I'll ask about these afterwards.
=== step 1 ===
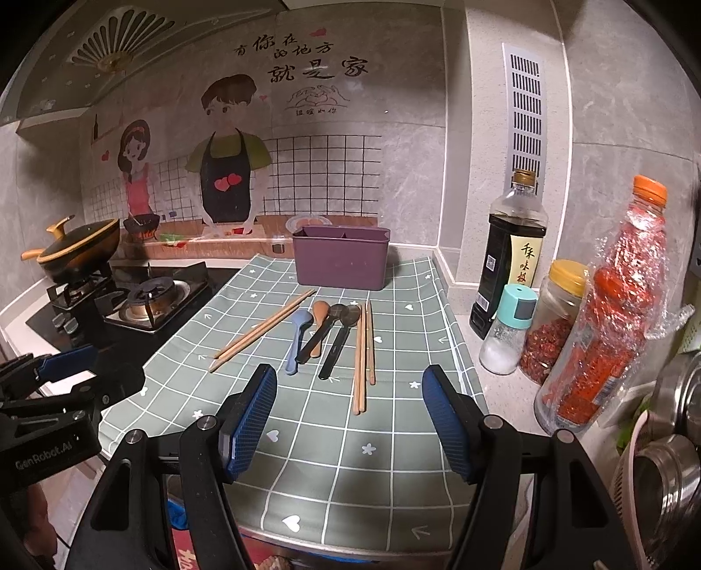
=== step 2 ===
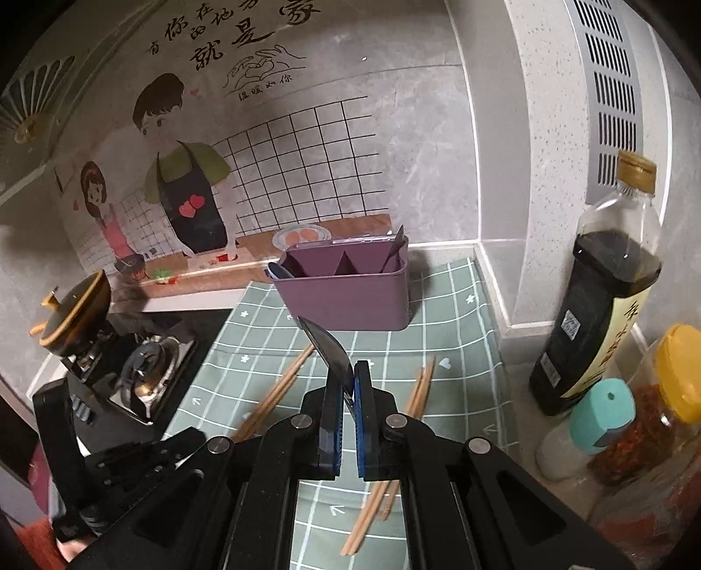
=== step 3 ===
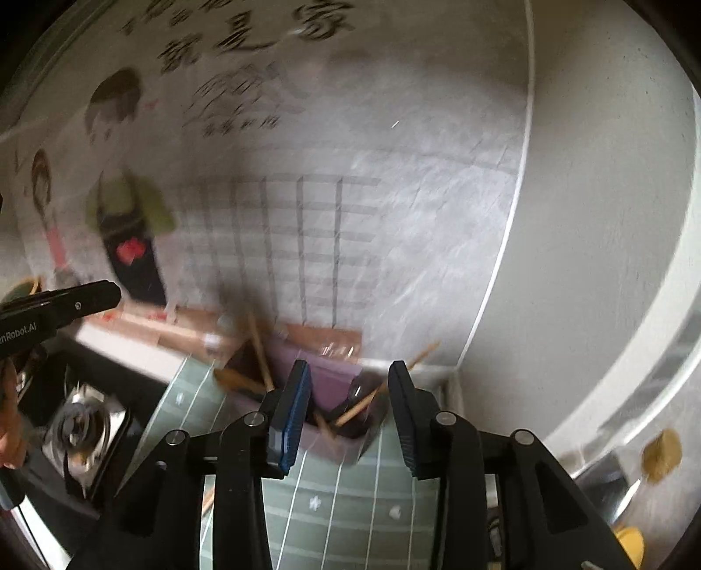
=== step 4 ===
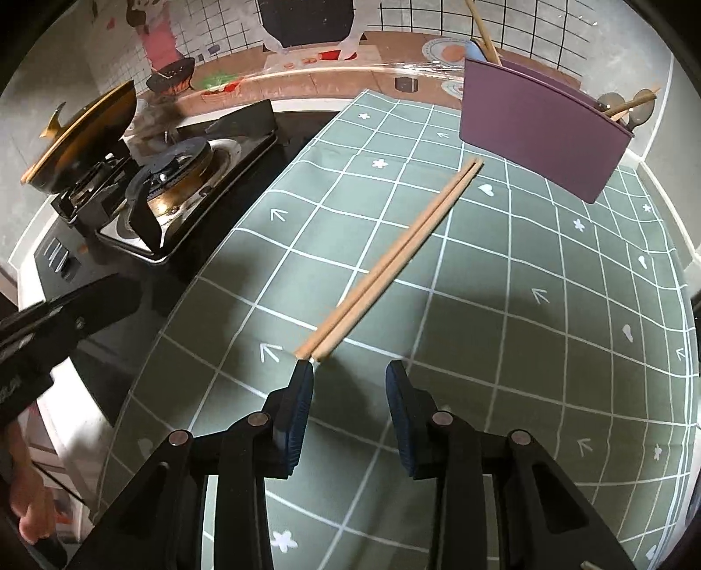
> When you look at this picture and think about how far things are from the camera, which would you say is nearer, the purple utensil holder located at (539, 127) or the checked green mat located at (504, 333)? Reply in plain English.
The checked green mat is closer to the camera.
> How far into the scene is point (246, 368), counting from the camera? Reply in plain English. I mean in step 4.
Roughly 5.6 inches from the viewpoint.
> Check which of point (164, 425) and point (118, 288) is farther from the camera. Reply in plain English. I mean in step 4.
I'd go with point (164, 425).
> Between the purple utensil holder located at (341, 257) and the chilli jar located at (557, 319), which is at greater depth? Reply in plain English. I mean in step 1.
It's the purple utensil holder.
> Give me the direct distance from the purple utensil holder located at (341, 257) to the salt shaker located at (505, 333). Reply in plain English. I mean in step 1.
roughly 12.9 inches
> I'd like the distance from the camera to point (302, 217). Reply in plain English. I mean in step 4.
Maybe 7.7 inches.
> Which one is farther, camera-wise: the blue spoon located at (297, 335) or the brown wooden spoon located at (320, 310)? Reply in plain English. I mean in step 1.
The brown wooden spoon sits farther back.
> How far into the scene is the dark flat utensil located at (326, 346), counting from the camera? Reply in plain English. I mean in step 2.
Close to 4.5 inches.
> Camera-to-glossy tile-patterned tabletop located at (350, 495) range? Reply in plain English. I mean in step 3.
It's roughly 10.8 inches from the lens.
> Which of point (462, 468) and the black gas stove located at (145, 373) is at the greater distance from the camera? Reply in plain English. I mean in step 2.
The black gas stove located at (145, 373) is further away.
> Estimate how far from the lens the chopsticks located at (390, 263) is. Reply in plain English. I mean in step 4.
Approximately 6.7 inches.
